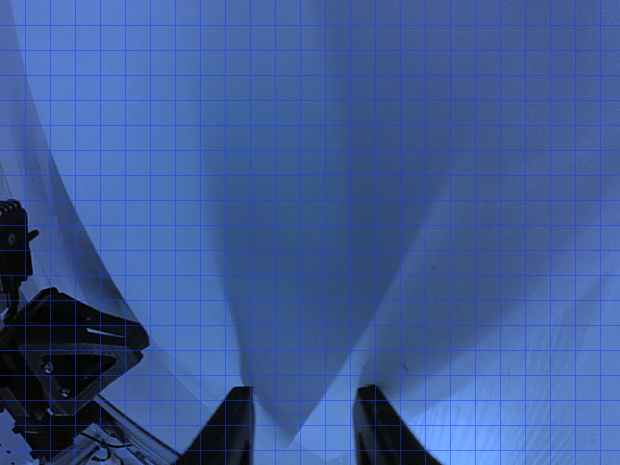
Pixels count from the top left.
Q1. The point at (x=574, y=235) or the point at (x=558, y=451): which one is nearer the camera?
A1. Comparing the point at (x=574, y=235) and the point at (x=558, y=451), the smaller distance from the camera belongs to the point at (x=574, y=235).

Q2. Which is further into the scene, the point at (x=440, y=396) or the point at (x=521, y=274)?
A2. Between the point at (x=440, y=396) and the point at (x=521, y=274), the more distant from the lens is the point at (x=440, y=396).

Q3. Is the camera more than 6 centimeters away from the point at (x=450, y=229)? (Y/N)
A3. Y.

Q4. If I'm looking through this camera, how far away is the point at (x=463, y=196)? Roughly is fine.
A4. Relative to the camera, the point at (x=463, y=196) sits at a depth of 8 centimeters.

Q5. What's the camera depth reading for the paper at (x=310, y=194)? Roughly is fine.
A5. The estimated depth of the paper at (x=310, y=194) from the camera is 10 centimeters.

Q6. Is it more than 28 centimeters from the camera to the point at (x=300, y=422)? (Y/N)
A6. N.

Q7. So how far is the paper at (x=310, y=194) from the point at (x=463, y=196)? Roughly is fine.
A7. The distance from the paper at (x=310, y=194) to the point at (x=463, y=196) is 5 centimeters.

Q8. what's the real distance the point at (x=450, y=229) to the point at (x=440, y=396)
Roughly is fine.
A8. The actual distance between the point at (x=450, y=229) and the point at (x=440, y=396) is close to 7 centimeters.

